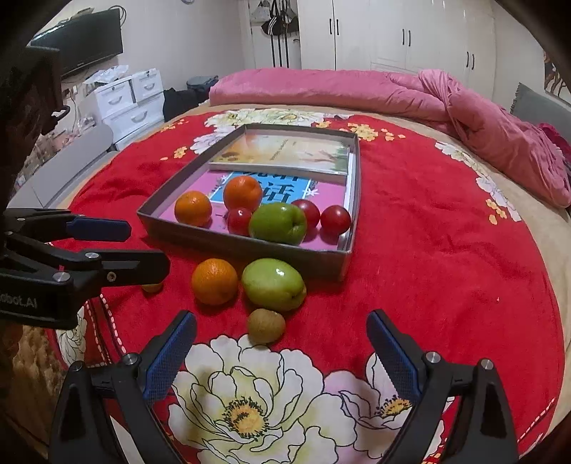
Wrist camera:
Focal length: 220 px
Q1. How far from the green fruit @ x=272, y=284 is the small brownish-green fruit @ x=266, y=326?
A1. about 1.2 inches

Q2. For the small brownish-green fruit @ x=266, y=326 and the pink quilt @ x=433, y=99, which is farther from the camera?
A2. the pink quilt

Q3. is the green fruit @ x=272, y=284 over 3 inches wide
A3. no

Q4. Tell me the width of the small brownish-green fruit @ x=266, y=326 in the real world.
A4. about 1.0 inches

